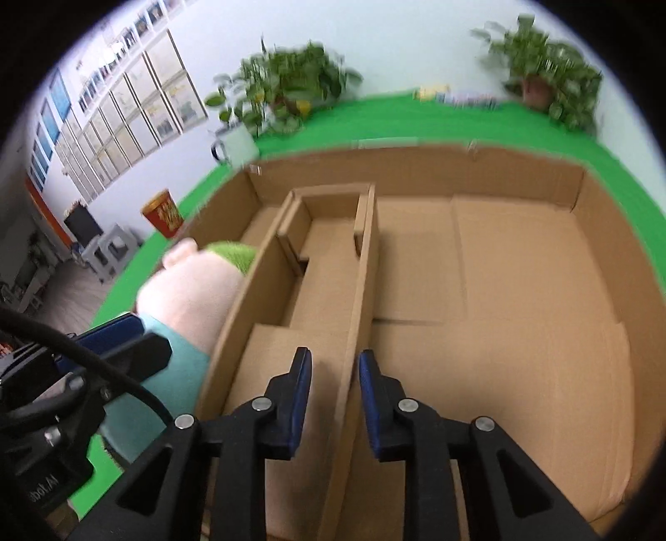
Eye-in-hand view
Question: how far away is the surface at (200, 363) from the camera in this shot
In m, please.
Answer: approx. 0.130m

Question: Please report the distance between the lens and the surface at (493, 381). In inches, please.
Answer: approx. 5.7in

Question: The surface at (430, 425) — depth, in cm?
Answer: approx. 6.6cm

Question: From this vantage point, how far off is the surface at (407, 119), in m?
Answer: approx. 0.515m

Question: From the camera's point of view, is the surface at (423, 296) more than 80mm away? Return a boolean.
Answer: true

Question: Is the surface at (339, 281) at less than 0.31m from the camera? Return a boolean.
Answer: true

